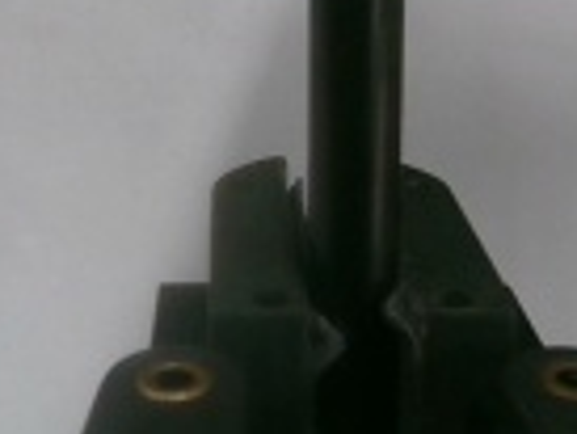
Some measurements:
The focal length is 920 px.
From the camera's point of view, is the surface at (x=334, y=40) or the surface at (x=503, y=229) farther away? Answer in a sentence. Measured from the camera, the farther of the surface at (x=503, y=229) and the surface at (x=334, y=40) is the surface at (x=503, y=229).
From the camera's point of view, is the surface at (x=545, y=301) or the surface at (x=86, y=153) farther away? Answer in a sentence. Measured from the camera, the farther of the surface at (x=86, y=153) and the surface at (x=545, y=301) is the surface at (x=545, y=301).
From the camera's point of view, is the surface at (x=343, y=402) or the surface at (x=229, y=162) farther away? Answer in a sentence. Measured from the camera, the farther of the surface at (x=229, y=162) and the surface at (x=343, y=402) is the surface at (x=229, y=162).
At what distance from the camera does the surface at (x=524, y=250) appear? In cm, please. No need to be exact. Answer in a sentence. The distance from the camera to the surface at (x=524, y=250) is 28 centimetres.
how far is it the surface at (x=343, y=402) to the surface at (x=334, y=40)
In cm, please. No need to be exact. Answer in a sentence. The Euclidean distance from the surface at (x=343, y=402) to the surface at (x=334, y=40) measures 3 centimetres.
